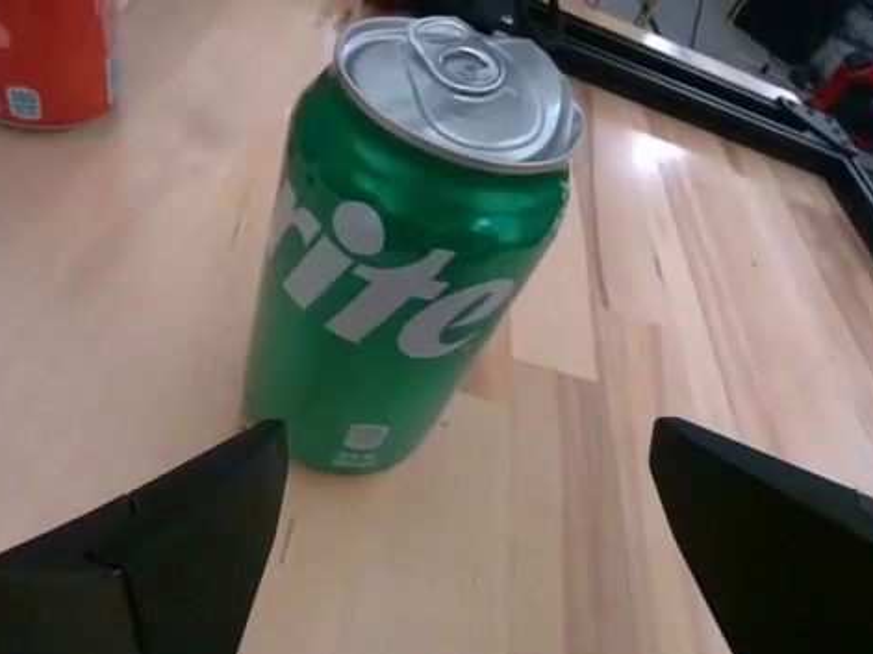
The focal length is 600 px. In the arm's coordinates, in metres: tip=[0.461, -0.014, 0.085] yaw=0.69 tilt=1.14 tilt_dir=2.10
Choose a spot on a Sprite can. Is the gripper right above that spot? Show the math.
Sprite can: at (416, 243)
Spot straight below the gripper: (353, 605)
Gap right in the picture ≈ -0.018 m (measured parallel to the ground, though from here the point appears right of the landing spot)
Gap up in the picture ≈ 0.030 m
Picture right, in the arm's axes = (cos(yaw), sin(yaw)) = (cos(0.69), sin(0.69)) = (0.771, 0.637)
Picture up, in the arm's axes = (-sin(yaw), cos(yaw)) = (-0.637, 0.771)
Move = gap right × picture right + gap up × picture up = -0.018 × (0.771, 0.637) + 0.030 × (-0.637, 0.771) = (-0.033, 0.012) m
Goal = tip + move = (0.461, -0.014) + (-0.033, 0.012) = (0.428, -0.002) m
Length of the move = √((-0.033)² + 0.012²) = 0.035 m
Lined up (within 0.02 m)? 0.035 ≥ 0.02, so no
